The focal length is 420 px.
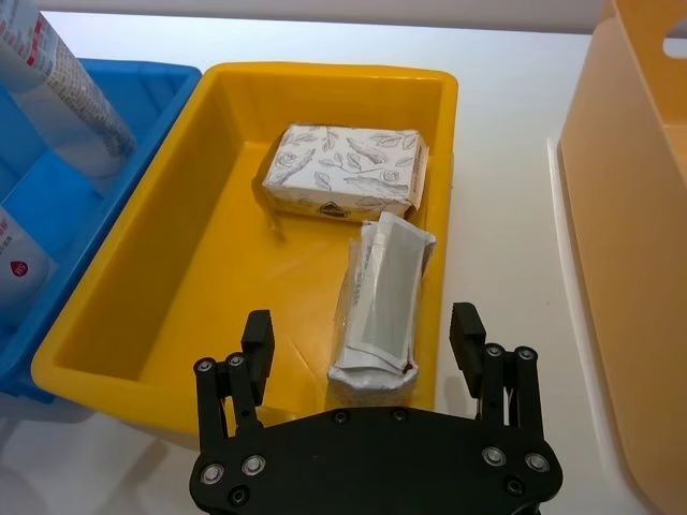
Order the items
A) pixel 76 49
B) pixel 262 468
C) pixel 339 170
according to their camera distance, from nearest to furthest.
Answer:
pixel 262 468
pixel 339 170
pixel 76 49

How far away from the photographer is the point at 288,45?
1.381ft

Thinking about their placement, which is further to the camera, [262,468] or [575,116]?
[575,116]

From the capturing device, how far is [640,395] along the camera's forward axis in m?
0.182

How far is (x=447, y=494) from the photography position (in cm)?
9.8

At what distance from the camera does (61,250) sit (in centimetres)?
30.8

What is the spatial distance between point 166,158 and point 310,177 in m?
0.087

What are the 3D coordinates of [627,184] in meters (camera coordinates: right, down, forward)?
(0.135, -0.035, 0.200)

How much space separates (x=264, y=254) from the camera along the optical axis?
289 mm

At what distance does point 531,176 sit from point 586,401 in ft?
0.538

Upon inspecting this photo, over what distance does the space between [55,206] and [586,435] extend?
1.292 ft

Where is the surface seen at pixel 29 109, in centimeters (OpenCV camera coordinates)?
(-19.1, -8.9, 25.2)

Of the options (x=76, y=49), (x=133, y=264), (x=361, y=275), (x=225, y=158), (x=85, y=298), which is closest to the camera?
(x=361, y=275)

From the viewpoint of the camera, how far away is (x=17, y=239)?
9.70 inches

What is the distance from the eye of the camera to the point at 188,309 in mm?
272

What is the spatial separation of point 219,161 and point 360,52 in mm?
191

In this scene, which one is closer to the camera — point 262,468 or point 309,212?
point 262,468

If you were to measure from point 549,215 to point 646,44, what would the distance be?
0.424ft

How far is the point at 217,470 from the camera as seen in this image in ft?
0.350

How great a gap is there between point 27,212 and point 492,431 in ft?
1.211

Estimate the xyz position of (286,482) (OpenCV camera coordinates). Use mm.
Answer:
(-14, 55, 102)

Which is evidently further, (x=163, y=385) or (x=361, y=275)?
(x=163, y=385)

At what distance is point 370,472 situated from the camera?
0.337 ft
